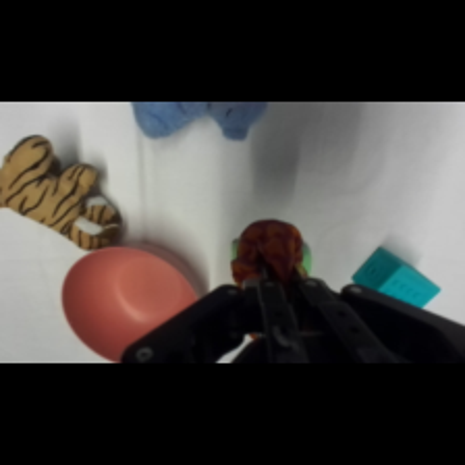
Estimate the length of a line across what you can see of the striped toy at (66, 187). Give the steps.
Physical size ≈ 7.6 cm
Edge pixels: (47, 225), (79, 162)
Size in the image = √((79 - 47)² + (225 - 162)²) = 71 px
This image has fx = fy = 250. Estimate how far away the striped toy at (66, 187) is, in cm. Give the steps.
Depth = focal length · physical size / size in the image = 250 · 7.6 / 71 = 26.8 cm
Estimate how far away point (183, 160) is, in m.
0.298
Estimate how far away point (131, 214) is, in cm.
32.4
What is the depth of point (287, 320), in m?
0.087
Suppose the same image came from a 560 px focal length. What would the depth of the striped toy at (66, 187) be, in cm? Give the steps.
Depth = focal length · physical size / size in the image = 560 · 7.6 / 71 = 59.9 cm
